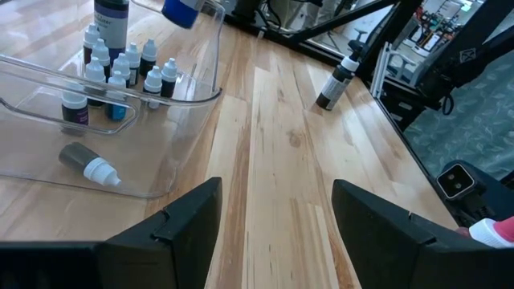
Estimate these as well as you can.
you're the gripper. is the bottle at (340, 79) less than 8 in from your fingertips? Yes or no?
No.
